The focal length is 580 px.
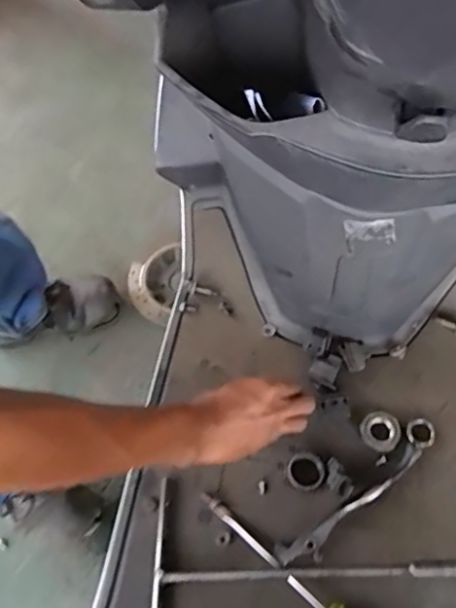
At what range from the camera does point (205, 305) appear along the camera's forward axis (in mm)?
756

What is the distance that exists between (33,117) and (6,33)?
29.2 cm

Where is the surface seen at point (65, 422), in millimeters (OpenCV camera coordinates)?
(-113, 83, 420)

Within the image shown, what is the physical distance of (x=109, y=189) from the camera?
4.431 ft

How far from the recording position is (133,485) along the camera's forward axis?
66.2cm

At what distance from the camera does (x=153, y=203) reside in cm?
132.7

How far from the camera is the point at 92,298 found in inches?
46.47

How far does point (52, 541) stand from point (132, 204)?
27.64 inches

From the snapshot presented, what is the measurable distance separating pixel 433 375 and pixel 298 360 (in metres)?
0.163

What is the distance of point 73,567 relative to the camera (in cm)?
103.1

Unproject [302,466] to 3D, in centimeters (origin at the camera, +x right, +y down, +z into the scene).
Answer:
(8.4, 18.1, 64.7)

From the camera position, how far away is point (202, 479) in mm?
646

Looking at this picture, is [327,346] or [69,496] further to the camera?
[69,496]

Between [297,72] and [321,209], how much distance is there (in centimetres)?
12.4

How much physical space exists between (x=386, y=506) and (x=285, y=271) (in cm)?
28.0

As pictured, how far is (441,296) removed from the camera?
732mm

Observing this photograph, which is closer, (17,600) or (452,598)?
(452,598)

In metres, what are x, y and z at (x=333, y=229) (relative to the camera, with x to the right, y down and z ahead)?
(0.101, -0.072, 0.551)

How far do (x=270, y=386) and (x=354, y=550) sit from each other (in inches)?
7.75

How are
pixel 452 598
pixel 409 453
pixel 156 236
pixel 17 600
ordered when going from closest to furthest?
pixel 452 598 < pixel 409 453 < pixel 17 600 < pixel 156 236

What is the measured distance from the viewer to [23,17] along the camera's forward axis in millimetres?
1567

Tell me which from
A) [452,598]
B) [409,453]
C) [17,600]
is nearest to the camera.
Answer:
[452,598]

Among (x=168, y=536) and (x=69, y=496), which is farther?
(x=69, y=496)
